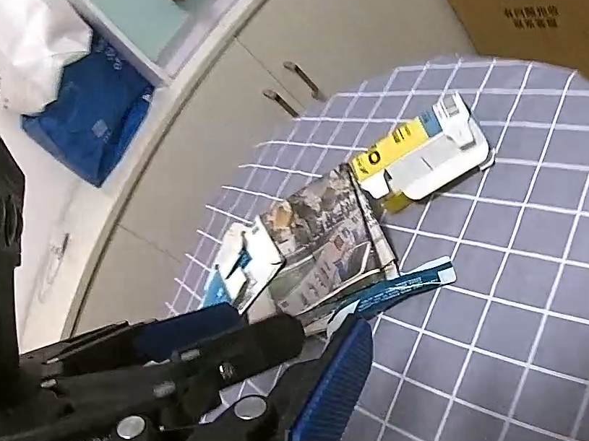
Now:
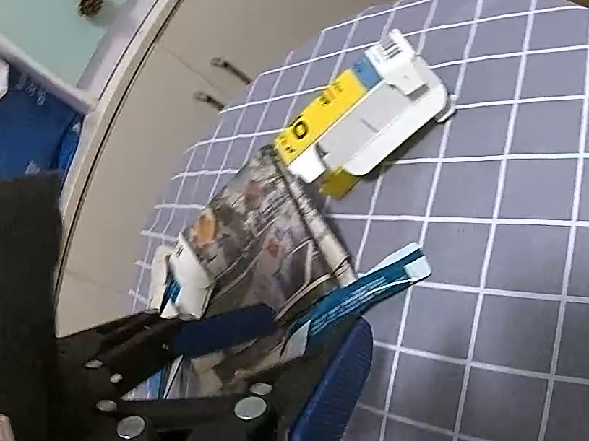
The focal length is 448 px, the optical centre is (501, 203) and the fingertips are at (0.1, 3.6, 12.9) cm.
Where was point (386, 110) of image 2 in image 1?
[442, 155]
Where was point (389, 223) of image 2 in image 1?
[430, 239]
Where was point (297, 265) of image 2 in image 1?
[355, 258]
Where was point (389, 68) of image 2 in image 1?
[448, 124]
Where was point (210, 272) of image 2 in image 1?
[280, 251]
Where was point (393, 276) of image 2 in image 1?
[427, 278]
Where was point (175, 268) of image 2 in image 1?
[249, 243]
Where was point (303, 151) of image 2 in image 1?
[374, 173]
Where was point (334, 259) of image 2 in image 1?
[384, 258]
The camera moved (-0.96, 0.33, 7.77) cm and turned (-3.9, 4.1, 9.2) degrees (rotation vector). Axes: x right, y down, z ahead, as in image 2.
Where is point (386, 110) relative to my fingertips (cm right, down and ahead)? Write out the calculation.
In image 1: (442, 155)
Lens distortion: too large to triangulate
Estimated depth ≈ 22.4 cm
Right of the camera ≈ -6.0 cm
Down from the camera ≈ -4.8 cm
Offset = (right, down, depth) − fingertips = (-6.0, -4.8, 22.4) − (0.1, 3.6, 12.9) = (-6.1, -8.4, 9.5) cm
Between the fingers? no
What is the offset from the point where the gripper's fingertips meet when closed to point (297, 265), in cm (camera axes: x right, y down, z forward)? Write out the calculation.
In image 1: (355, 258)
Lens distortion: too large to triangulate
Estimated depth ≈ 21.7 cm
Right of the camera ≈ -10.8 cm
Down from the camera ≈ 3.3 cm
Offset = (right, down, depth) − fingertips = (-10.8, 3.3, 21.7) − (0.1, 3.6, 12.9) = (-10.9, -0.3, 8.8) cm
Between the fingers? no
